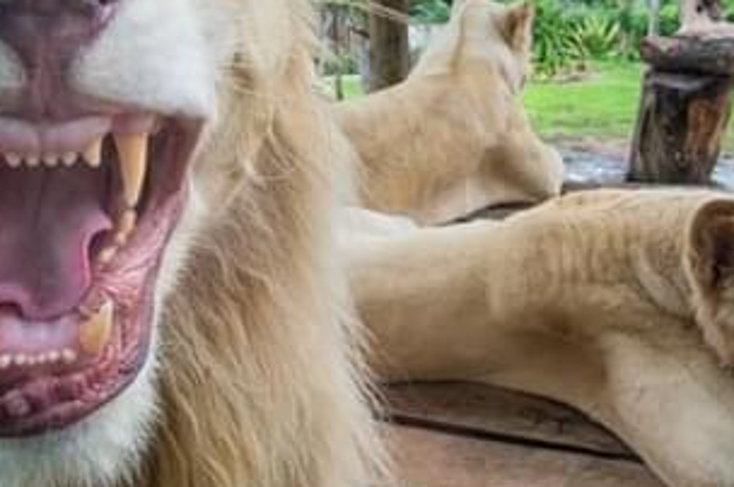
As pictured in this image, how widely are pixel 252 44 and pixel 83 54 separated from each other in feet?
0.47

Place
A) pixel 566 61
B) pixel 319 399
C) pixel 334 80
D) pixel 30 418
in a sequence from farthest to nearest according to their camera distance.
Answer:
pixel 566 61 → pixel 334 80 → pixel 319 399 → pixel 30 418

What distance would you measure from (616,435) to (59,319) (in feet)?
2.50

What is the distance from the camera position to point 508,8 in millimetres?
2122

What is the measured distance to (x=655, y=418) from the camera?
92 centimetres

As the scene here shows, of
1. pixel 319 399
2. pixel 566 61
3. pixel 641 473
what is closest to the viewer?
pixel 319 399

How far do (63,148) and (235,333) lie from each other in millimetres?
203

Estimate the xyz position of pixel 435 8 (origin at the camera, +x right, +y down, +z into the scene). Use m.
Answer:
(0.24, -0.84, 2.91)

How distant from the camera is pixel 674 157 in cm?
275

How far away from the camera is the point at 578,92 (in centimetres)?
360

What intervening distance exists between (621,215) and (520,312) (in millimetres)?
170

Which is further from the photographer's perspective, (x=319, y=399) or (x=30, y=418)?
(x=319, y=399)

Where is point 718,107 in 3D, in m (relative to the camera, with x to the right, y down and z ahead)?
(1.12, -0.45, 2.75)

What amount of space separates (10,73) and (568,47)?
3655 mm

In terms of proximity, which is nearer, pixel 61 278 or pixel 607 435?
pixel 61 278

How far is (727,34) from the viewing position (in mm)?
2572

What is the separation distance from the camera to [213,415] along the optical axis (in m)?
0.52

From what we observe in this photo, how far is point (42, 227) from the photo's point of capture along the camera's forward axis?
42cm

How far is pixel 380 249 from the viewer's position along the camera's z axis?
3.96ft

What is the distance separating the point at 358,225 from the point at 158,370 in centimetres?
85

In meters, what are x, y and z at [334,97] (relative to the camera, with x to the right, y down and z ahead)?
(-0.03, -0.12, 0.70)

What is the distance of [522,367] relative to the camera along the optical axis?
3.63 ft

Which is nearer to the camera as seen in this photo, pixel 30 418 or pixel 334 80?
pixel 30 418
